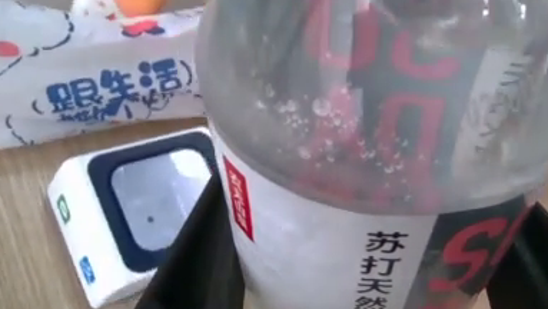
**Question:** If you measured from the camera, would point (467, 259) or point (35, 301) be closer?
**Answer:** point (467, 259)

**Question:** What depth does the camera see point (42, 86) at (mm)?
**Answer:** 329

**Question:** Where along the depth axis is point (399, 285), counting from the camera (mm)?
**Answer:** 74

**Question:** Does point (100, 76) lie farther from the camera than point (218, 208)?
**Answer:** Yes.

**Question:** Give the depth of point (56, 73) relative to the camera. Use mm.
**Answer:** 328

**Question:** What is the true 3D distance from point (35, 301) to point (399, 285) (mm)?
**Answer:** 318

